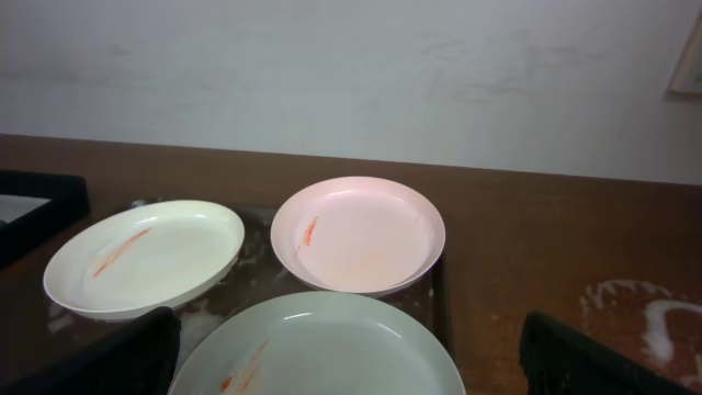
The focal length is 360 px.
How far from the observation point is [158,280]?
351 mm

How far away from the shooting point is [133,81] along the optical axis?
0.642m

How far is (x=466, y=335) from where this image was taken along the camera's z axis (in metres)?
0.300

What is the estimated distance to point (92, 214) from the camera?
18.20 inches

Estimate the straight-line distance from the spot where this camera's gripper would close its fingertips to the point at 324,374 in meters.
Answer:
0.194

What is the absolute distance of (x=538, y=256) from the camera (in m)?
0.394

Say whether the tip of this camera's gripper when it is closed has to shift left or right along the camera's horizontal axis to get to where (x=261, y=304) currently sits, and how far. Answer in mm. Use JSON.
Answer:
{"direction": "left", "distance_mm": 71}

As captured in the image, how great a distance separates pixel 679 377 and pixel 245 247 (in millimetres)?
396

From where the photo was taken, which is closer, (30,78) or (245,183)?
(245,183)

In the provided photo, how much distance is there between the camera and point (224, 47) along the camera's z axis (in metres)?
0.583

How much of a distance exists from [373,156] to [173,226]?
1.119ft

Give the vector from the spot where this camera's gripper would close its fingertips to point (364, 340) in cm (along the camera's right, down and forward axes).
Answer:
(1.4, 8.0, 18.9)

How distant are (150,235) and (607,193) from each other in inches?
24.90

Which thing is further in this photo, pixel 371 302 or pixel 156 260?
pixel 156 260

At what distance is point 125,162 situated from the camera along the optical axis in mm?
611

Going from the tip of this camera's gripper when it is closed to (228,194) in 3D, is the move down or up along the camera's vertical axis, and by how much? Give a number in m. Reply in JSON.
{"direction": "up", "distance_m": 0.037}

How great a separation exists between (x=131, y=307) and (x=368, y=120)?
43.2cm

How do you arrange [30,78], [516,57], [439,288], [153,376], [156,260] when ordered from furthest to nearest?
[30,78]
[516,57]
[156,260]
[439,288]
[153,376]

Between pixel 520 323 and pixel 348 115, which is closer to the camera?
pixel 520 323

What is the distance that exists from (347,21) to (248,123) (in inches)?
9.71

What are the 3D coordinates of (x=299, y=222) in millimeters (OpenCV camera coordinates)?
(-55, 30, 411)

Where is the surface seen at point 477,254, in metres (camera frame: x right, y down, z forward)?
(0.145, 0.065, 0.397)

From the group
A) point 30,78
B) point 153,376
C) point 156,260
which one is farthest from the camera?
point 30,78

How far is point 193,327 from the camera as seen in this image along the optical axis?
0.301 meters

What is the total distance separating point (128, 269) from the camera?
0.365 meters

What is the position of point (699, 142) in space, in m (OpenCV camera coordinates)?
(0.522, -0.080, 0.524)

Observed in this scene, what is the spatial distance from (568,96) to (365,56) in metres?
0.311
